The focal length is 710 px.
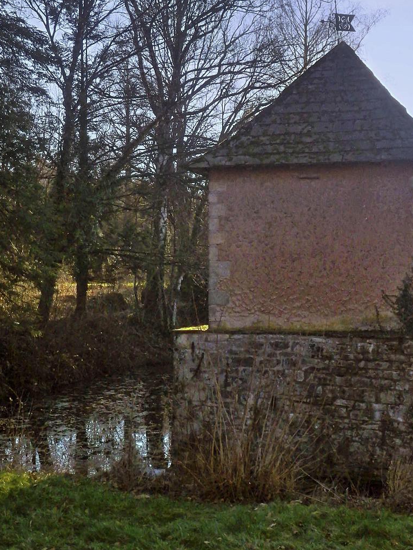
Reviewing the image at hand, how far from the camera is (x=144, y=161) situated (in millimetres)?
18265

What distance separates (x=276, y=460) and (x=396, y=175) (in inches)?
170

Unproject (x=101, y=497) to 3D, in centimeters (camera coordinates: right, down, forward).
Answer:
(-99, 210, 671)

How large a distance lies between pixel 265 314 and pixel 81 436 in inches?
165

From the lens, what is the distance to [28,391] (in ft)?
52.0

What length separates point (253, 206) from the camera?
33.4 feet

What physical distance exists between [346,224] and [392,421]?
2.73m

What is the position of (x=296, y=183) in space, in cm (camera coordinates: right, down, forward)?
(128, -130, 999)

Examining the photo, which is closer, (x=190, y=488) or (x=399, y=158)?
(x=190, y=488)

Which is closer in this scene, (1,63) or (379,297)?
(379,297)

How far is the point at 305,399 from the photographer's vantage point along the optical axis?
31.0 ft

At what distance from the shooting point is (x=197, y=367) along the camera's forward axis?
10046 millimetres

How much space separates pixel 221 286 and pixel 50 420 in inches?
204

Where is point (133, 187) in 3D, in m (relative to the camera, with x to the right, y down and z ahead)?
(-1.91, -2.32, 18.65)

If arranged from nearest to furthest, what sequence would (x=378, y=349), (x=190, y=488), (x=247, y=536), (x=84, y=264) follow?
(x=247, y=536), (x=190, y=488), (x=378, y=349), (x=84, y=264)

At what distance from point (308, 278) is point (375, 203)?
1.39m

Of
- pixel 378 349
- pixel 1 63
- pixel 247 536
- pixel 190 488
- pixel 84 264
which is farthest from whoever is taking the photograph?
pixel 84 264

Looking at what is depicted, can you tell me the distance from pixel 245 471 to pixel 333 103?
5666 mm

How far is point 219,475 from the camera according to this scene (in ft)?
23.2

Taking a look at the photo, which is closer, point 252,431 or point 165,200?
point 252,431

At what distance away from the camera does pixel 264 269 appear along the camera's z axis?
33.1 ft

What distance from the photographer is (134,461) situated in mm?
8156

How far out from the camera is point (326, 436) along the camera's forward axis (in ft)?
30.7
